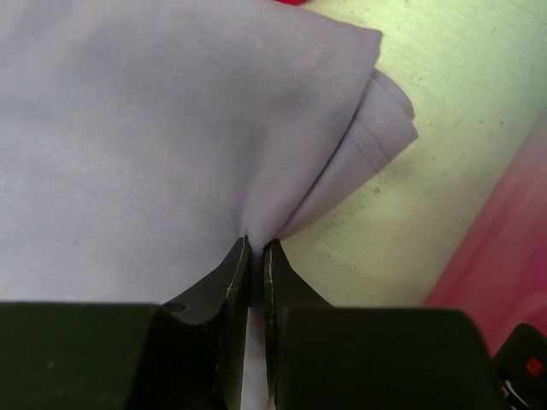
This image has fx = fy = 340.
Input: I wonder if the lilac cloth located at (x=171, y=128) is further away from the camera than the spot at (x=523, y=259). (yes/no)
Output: yes
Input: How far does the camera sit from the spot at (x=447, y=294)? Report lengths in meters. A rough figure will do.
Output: around 0.14 meters
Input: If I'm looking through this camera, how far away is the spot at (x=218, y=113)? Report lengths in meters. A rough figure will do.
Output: around 0.14 meters
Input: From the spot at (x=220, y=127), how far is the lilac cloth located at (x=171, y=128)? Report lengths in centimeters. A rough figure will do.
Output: around 2 centimeters
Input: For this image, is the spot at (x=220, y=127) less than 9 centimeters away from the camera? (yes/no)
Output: no
